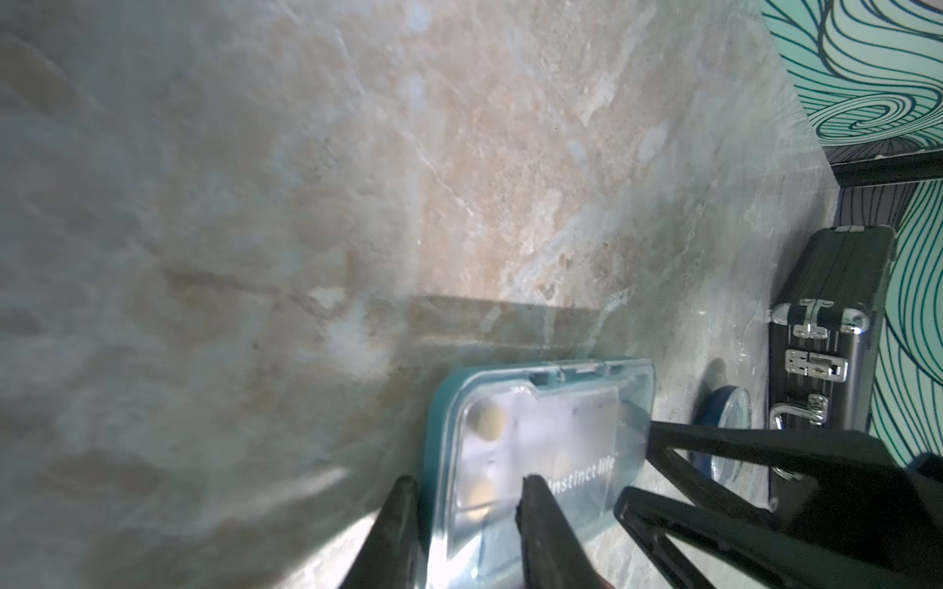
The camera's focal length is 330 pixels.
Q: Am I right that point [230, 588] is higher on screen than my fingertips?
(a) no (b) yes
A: a
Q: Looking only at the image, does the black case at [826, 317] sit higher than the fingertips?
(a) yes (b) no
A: a
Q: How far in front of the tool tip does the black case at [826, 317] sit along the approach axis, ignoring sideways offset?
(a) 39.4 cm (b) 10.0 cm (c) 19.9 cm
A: c
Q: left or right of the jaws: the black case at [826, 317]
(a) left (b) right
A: b
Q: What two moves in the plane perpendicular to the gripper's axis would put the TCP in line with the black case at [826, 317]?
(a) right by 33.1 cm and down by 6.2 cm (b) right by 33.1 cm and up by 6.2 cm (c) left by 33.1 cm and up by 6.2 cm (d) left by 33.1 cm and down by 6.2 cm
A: a
